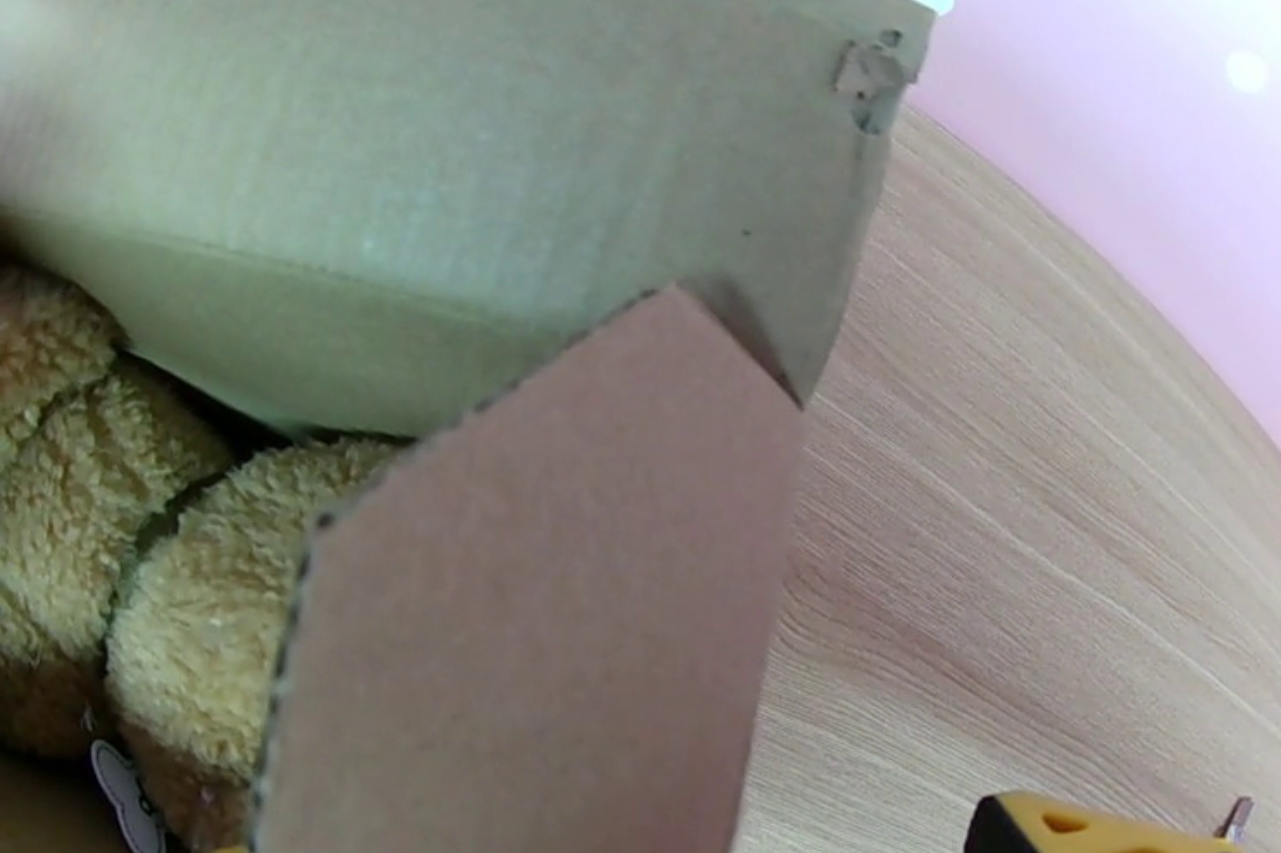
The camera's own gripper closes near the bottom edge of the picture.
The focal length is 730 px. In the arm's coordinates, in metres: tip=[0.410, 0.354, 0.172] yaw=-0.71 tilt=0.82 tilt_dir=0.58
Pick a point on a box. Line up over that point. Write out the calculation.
Box: at (533, 200)
Where the gripper would land: (589, 760)
Offset right in the image ~ -0.032 m
Offset up in the image ~ 0.086 m
Image right, in the arm's axes = (cos(yaw), sin(yaw)) = (cos(-0.71), sin(-0.71)) = (0.758, -0.652)
Image up, in the arm's axes = (-sin(yaw), cos(yaw)) = (0.652, 0.758)
Move = offset right * image right + offset up * image up = -0.032 * (0.758, -0.652) + 0.086 * (0.652, 0.758) = (0.032, 0.086) m
Target = tip + move = (0.410, 0.354) + (0.032, 0.086) = (0.442, 0.440) m
Length of the move = sqrt(0.032**2 + 0.086**2) = 0.092 m
Lined up already (within 0.02 m)? 0.092 >= 0.02, so no
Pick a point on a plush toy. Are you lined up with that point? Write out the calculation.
Plush toy: at (150, 543)
Where the gripper would land: (589, 760)
Offset right in the image ~ -0.119 m
Offset up in the image ~ 0.045 m
Image right, in the arm's axes = (cos(yaw), sin(yaw)) = (cos(-0.71), sin(-0.71)) = (0.758, -0.652)
Image up, in the arm's axes = (-sin(yaw), cos(yaw)) = (0.652, 0.758)
Move = offset right * image right + offset up * image up = -0.119 * (0.758, -0.652) + 0.045 * (0.652, 0.758) = (-0.061, 0.112) m
Target = tip + move = (0.410, 0.354) + (-0.061, 0.112) = (0.349, 0.466) m
Length of the move = sqrt((-0.061)**2 + 0.112**2) = 0.128 m
Lined up (within 0.02 m)? 0.128 >= 0.02, so no
